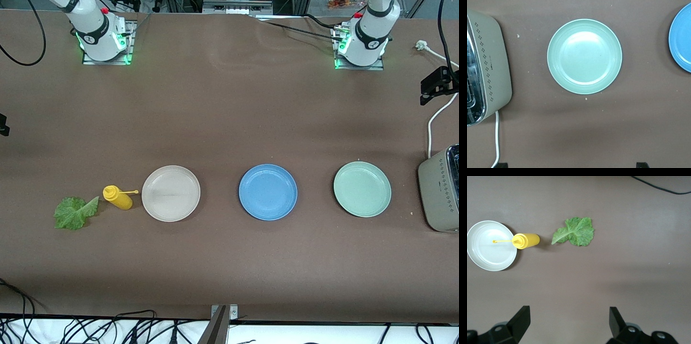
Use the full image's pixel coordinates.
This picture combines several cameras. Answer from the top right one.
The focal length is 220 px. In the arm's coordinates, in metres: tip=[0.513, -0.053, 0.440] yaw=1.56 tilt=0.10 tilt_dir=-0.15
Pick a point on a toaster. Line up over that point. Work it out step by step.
Toaster: at (490, 68)
Going straight down, the gripper lands at: (584, 78)
Offset right in the image ≈ -0.203 m
Offset up in the image ≈ 0.045 m
Image right, in the arm's axes = (cos(yaw), sin(yaw)) = (cos(1.56), sin(1.56)) = (0.011, 1.000)
Image up, in the arm's axes = (-sin(yaw), cos(yaw)) = (-1.000, 0.011)
Move = offset right · image right + offset up · image up = -0.203 · (0.011, 1.000) + 0.045 · (-1.000, 0.011) = (-0.047, -0.203) m
Target = tip + move = (0.513, -0.053) + (-0.047, -0.203) = (0.466, -0.256) m
Distance to move = √((-0.047)² + (-0.203)²) = 0.208 m
Lined up before moving (within 0.02 m)? 0.208 ≥ 0.02, so no
